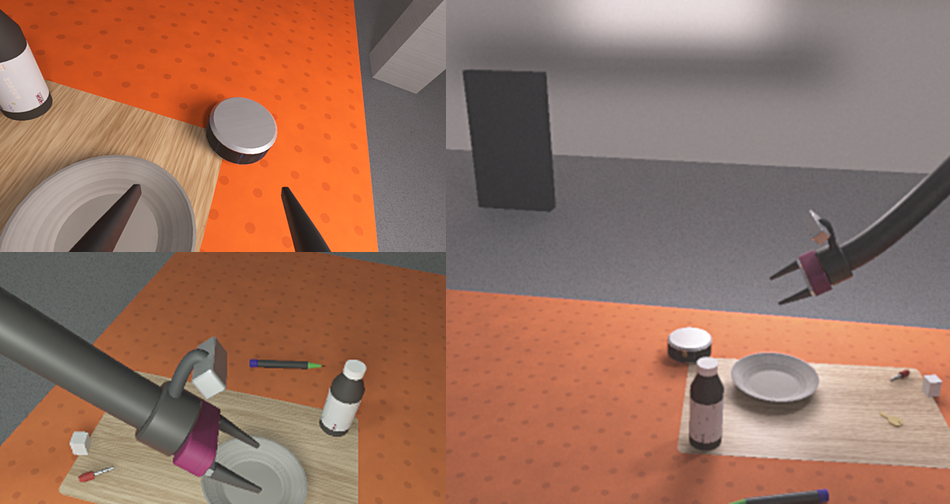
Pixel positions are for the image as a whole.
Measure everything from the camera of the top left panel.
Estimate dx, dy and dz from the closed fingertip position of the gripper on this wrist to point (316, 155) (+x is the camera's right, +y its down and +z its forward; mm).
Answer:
(133, 9, 226)

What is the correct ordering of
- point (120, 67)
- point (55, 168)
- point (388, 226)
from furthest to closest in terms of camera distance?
point (388, 226), point (120, 67), point (55, 168)

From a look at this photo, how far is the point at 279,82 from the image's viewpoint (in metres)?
0.42

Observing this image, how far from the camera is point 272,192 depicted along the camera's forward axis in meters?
0.30

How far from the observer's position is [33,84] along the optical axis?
26.3 centimetres

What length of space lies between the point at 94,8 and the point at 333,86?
42.8 centimetres

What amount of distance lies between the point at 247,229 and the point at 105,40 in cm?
33.7

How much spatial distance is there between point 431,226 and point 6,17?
56.08 inches

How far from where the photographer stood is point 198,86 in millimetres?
375

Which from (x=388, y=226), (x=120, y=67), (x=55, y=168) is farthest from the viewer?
(x=388, y=226)

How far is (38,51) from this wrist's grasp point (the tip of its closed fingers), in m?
0.36

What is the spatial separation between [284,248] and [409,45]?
1593 mm

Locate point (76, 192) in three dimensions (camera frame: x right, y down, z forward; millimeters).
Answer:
(-138, 63, 243)

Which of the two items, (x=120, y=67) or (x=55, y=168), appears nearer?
(x=55, y=168)

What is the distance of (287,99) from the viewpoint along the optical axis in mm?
401

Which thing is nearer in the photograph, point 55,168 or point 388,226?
point 55,168

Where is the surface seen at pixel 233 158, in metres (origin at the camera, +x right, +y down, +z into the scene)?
(0.012, 0.037, 0.296)

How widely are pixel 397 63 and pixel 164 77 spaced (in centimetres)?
160.4

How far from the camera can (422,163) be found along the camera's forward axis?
1.26 metres

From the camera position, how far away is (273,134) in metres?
0.30

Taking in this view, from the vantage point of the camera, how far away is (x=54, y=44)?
36.2 centimetres

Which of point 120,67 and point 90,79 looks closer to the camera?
point 90,79

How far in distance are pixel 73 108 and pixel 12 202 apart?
0.12 meters

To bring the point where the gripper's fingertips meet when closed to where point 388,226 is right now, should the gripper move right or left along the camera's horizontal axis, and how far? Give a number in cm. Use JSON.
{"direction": "right", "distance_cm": 65.9}

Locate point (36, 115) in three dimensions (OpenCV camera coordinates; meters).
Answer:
(-0.209, -0.011, 0.287)

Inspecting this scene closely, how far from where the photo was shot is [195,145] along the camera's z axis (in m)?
0.31
